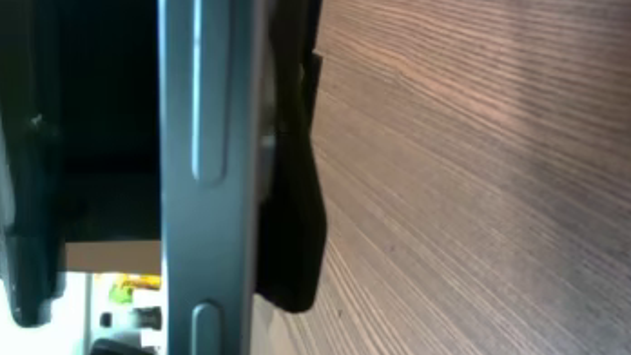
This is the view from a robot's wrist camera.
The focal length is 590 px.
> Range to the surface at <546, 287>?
8.9 in.
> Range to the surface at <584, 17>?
8.8 in.
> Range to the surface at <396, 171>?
13.5 in.
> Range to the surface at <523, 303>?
9.3 in.
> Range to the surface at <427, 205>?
12.1 in.
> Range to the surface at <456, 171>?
11.3 in.
